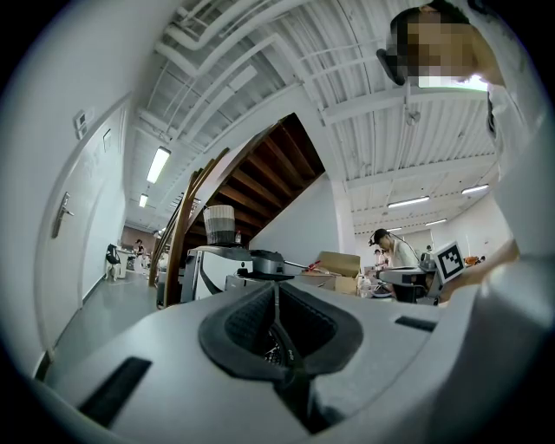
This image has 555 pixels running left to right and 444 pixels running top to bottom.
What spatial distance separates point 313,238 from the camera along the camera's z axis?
81.65 inches

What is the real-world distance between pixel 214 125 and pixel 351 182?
2765 millimetres

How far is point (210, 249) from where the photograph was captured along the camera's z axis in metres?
1.170

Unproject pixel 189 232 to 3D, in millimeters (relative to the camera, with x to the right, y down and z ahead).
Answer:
(-1306, 191, 1801)

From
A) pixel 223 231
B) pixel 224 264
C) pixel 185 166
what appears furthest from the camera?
pixel 185 166

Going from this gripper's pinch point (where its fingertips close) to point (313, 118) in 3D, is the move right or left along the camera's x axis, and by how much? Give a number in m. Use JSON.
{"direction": "right", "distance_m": 0.413}

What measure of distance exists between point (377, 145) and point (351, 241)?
1.743 m

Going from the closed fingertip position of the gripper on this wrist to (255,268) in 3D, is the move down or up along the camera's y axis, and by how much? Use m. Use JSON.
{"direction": "down", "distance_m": 0.609}

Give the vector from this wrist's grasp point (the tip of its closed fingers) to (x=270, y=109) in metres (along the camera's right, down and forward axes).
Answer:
(-0.045, -1.197, 1.001)

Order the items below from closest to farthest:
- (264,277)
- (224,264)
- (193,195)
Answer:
(264,277)
(224,264)
(193,195)

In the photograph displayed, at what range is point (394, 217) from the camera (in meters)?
3.850

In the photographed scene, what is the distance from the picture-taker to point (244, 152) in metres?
1.419

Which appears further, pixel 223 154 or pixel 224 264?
pixel 223 154

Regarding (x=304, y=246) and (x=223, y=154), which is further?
(x=304, y=246)

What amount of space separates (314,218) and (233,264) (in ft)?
4.995

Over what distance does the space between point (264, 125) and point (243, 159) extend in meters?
0.466

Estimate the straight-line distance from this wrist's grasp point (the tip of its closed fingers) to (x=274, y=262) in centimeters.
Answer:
173.5

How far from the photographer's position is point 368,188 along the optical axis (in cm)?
271.3

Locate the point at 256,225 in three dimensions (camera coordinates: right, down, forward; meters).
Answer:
(-0.341, 0.085, 2.411)

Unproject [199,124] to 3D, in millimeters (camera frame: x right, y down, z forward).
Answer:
(-860, -1110, 1186)

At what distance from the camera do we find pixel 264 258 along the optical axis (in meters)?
1.734

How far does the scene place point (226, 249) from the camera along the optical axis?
3.904 feet

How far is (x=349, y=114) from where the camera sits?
1.099 meters

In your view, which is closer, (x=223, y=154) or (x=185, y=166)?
(x=223, y=154)

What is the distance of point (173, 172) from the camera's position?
2268mm

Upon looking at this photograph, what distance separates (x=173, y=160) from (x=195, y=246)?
1679mm

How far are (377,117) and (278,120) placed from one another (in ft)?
4.366
